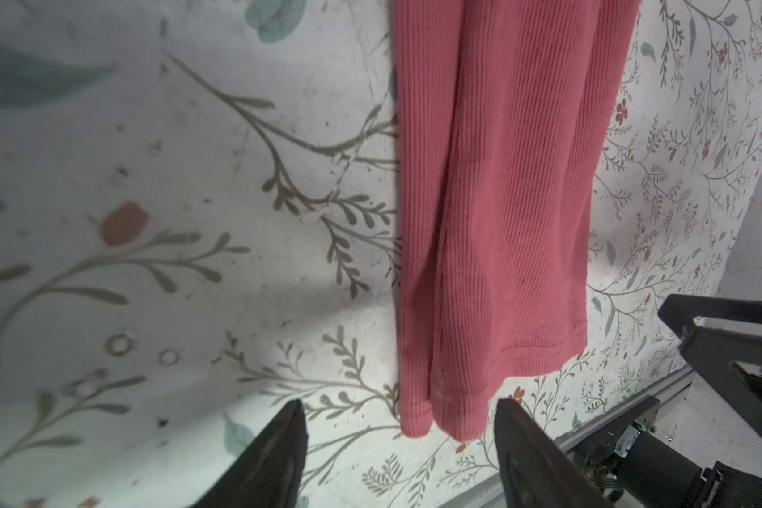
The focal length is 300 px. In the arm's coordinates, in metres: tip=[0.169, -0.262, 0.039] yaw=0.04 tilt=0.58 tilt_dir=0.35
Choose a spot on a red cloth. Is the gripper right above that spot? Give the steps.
Red cloth: at (511, 50)
Going straight down, the gripper lands at: (354, 354)
Error right in the picture ≈ 0.066 m
Error up in the picture ≈ 0.109 m
Picture right, in the arm's axes = (cos(yaw), sin(yaw)) = (cos(0.04), sin(0.04)) = (0.999, 0.040)
Picture up, in the arm's axes = (-sin(yaw), cos(yaw)) = (-0.040, 0.999)
Move = error right · picture right + error up · picture up = 0.066 · (0.999, 0.040) + 0.109 · (-0.040, 0.999) = (0.062, 0.112) m
Goal = tip + move = (0.169, -0.262) + (0.062, 0.112) = (0.231, -0.150) m
Distance to move = √(0.062² + 0.112²) = 0.128 m
Lined up (within 0.02 m)? 0.128 ≥ 0.02, so no
